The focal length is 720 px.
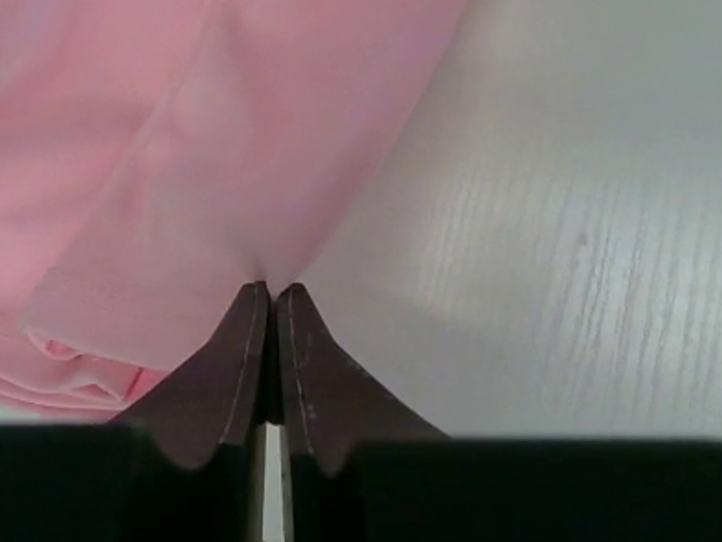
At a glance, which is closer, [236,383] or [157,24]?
[236,383]

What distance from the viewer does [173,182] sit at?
0.795ft

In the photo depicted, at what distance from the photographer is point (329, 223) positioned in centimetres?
24.2

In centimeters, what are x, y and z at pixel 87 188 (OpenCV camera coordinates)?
(-9.9, -3.0, 24.8)

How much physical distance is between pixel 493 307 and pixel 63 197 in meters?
0.154

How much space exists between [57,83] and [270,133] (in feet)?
0.293

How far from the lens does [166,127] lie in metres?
0.246

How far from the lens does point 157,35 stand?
0.254m

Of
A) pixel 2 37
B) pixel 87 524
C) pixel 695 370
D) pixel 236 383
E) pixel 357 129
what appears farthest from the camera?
pixel 2 37

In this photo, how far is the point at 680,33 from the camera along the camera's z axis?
223mm

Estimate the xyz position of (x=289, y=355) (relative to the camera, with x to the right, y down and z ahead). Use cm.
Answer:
(-1.0, 1.2, 10.4)

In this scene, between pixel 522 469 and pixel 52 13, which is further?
pixel 52 13

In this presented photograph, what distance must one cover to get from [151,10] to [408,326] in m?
0.149

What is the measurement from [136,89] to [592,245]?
0.544 ft

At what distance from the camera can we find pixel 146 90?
25.3cm

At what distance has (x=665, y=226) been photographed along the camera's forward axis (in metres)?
0.223

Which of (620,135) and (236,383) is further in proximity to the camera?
(620,135)

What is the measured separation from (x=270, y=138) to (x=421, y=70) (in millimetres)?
55

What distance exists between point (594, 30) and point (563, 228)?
0.063 m

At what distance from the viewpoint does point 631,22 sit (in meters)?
0.226

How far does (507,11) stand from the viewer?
0.232 metres

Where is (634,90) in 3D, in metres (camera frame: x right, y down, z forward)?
(0.083, -0.055, 0.225)

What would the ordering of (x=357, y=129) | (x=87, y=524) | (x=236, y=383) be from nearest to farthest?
(x=87, y=524)
(x=236, y=383)
(x=357, y=129)
